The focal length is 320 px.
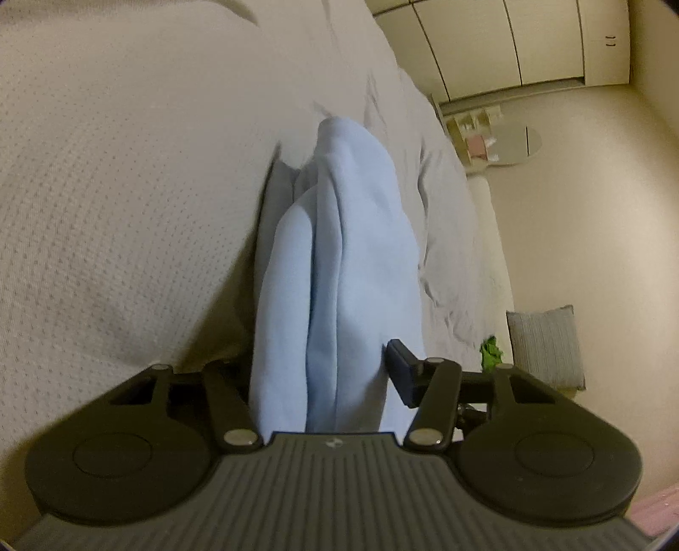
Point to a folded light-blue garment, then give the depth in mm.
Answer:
(357, 237), 136 mm

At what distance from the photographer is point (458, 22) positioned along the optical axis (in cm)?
139.5

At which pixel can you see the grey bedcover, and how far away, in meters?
[127, 191], 0.085 meters

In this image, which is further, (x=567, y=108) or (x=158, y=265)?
(x=567, y=108)

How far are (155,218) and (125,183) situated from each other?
0.016 m

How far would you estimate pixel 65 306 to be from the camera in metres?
0.061

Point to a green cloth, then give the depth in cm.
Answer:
[491,352], 97.0 cm

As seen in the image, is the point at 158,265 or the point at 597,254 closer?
the point at 158,265

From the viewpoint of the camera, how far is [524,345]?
111.7 cm

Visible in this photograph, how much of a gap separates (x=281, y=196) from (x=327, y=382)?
0.094 m

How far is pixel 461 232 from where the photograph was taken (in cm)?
79.3

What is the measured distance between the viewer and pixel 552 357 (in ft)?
3.429

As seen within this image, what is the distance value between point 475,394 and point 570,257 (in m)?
1.666

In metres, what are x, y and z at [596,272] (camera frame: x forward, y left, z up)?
(1.171, -1.323, -0.003)

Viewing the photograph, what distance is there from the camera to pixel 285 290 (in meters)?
0.109

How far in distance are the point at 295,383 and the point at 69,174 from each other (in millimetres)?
96

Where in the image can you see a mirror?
(509, 144)

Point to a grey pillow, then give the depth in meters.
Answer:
[543, 348], 1.076 meters

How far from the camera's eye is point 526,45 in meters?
1.414

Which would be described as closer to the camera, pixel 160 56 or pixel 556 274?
pixel 160 56

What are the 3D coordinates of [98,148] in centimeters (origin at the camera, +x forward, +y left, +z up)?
(7.4, 7.3, 3.9)

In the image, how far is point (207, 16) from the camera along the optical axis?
12.4 cm
